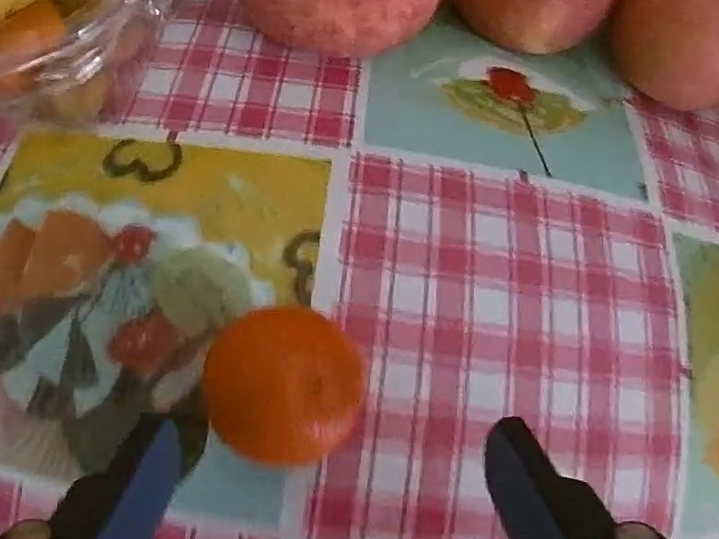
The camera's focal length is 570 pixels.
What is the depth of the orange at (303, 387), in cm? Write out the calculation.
Real size ≈ 4.0 cm
Endpoints: (198, 387), (366, 387)
Size in the image = 366 - 198 = 168 px
Depth = focal length * real size / size in the image = 570 * 4.0 / 168 = 13.6 cm
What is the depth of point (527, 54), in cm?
22.3
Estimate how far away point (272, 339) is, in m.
0.13
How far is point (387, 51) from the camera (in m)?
0.21
